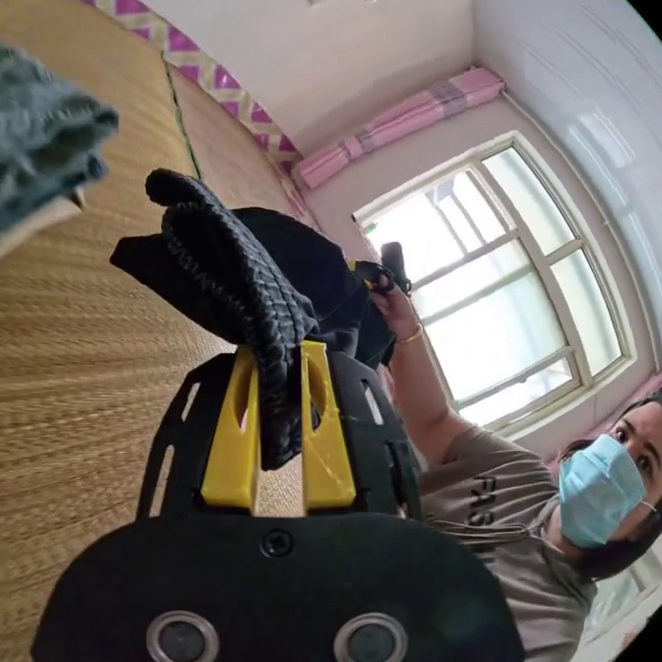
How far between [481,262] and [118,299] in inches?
112.04

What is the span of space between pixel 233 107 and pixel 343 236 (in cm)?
160.2

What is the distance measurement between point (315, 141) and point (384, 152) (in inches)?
29.82

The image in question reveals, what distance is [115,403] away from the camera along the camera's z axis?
216 mm

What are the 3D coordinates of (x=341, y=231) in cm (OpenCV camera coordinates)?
(12.5, -100.4, 261.9)

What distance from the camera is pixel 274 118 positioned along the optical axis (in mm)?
2042

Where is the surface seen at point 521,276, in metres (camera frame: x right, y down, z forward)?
(1.911, -0.541, 2.298)

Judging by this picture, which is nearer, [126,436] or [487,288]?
[126,436]

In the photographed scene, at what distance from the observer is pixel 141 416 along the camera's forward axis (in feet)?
0.786

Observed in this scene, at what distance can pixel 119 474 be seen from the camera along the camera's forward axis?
18.5cm

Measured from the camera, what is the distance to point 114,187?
1.054ft

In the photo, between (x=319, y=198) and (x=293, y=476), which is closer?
(x=293, y=476)

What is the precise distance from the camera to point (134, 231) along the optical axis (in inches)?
13.39

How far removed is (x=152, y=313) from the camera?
1.043 feet

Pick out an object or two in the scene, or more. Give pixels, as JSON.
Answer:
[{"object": "window", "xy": [509, 283]}, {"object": "person", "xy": [547, 501]}, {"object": "black jeans", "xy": [244, 274]}, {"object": "woven straw mat", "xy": [17, 406]}]

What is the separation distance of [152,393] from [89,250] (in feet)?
0.696

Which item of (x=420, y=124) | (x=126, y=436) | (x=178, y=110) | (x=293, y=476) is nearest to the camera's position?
(x=126, y=436)

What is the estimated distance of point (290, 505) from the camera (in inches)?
16.71
